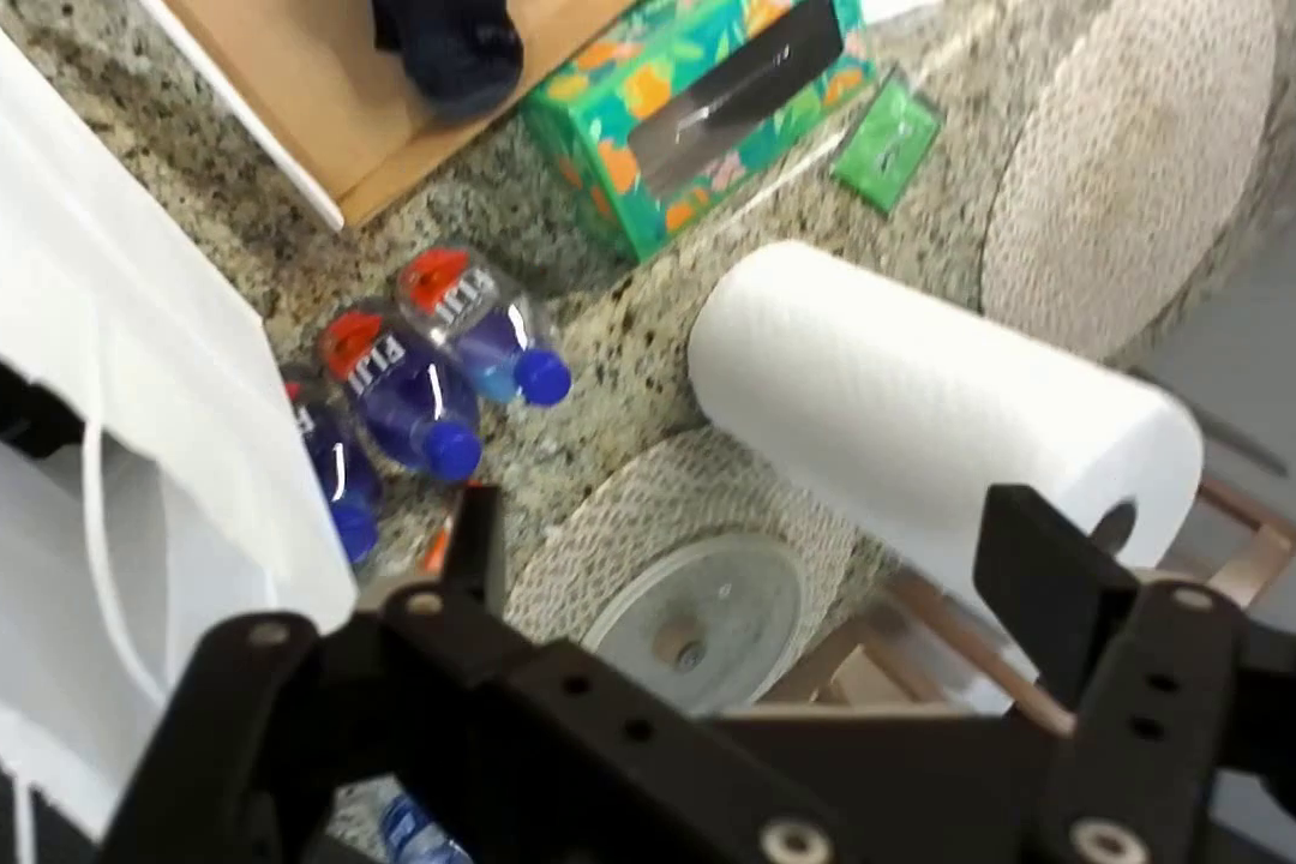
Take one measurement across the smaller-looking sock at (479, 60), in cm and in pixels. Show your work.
True size ≈ 7.0 cm
Endpoints: (402, 60), (522, 60)
Size in pixels = 522 − 402 = 120 px
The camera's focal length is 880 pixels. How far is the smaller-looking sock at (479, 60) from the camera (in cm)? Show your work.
Distance = focal length × true size ÷ size in pixels = 880 × 7.0 ÷ 120 = 51.3 cm
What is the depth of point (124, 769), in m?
0.335
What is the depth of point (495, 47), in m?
0.516
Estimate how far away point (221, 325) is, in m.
0.479
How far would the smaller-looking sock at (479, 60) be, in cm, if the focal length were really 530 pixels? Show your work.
Distance = focal length × true size ÷ size in pixels = 530 × 7.0 ÷ 120 = 30.9 cm
